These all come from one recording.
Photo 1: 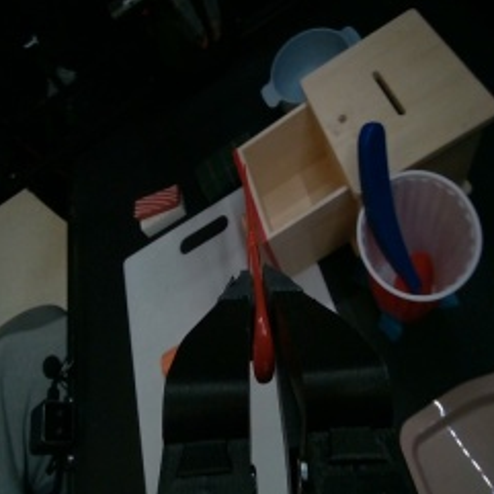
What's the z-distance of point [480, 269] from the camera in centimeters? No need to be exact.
The depth is 37cm.
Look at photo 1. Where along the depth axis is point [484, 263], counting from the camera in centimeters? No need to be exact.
I'd estimate 37cm.
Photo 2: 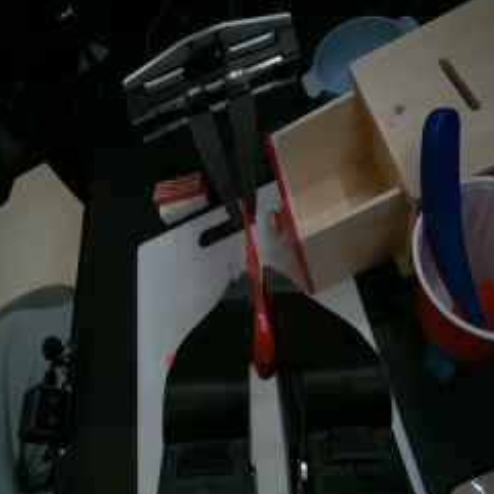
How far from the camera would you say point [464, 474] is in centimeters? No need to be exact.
The depth is 28cm.
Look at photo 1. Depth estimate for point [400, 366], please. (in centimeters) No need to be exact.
I'd estimate 36cm.
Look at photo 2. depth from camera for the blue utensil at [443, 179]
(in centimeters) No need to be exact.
24cm, roughly.
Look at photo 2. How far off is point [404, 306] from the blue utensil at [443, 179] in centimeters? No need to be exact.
Approximately 13cm.
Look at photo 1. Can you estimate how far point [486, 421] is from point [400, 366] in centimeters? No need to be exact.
Estimated: 8cm.
